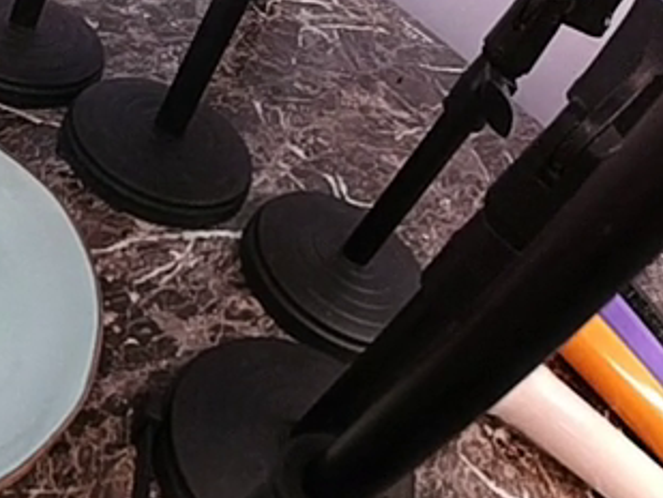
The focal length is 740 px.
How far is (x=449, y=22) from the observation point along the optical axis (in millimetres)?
867

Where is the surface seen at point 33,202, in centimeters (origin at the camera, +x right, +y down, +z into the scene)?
(-12.6, -2.0, 29.3)

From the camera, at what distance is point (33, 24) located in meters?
0.384

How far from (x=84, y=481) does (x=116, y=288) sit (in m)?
0.098

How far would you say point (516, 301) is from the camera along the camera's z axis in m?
0.074

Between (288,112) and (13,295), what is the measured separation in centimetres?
27.5

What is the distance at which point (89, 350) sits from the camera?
25.5 centimetres

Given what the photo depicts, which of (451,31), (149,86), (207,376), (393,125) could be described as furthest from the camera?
(451,31)

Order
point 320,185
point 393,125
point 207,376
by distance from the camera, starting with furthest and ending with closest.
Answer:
point 393,125, point 320,185, point 207,376

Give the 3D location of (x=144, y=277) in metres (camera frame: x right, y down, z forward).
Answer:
(-0.085, 0.013, 0.328)

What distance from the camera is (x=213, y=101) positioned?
465mm

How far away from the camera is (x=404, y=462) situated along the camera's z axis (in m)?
0.089

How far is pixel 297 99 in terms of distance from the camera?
0.521 meters

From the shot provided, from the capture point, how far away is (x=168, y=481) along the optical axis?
0.253m

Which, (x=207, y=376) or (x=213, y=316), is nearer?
(x=207, y=376)

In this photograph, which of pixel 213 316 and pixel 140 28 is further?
pixel 140 28

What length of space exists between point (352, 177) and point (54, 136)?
200 mm

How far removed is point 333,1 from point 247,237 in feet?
1.408

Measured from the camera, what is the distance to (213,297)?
13.49 inches

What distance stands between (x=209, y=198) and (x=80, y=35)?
14.2 cm

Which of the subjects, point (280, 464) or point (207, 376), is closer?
point (280, 464)

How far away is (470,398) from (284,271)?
0.278m

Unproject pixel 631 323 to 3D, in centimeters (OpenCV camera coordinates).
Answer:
(20.5, 5.0, 47.2)
